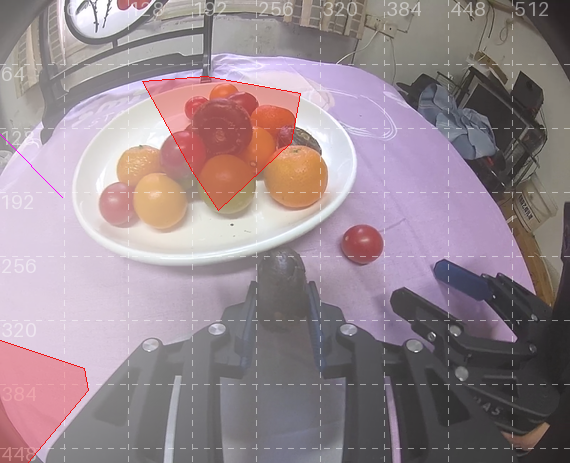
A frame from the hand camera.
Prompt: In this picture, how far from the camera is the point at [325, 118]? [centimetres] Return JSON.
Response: {"answer_cm": 21.0}

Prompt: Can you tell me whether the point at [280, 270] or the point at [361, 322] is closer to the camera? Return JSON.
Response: {"answer": "point at [280, 270]"}

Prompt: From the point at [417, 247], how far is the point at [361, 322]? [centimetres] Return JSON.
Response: {"answer_cm": 9.4}

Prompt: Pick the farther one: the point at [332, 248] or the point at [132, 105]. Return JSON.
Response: {"answer": "point at [132, 105]"}

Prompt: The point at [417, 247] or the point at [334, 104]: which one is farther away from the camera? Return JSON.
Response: {"answer": "point at [334, 104]"}

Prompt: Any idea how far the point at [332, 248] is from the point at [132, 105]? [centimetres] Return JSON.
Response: {"answer_cm": 33.6}

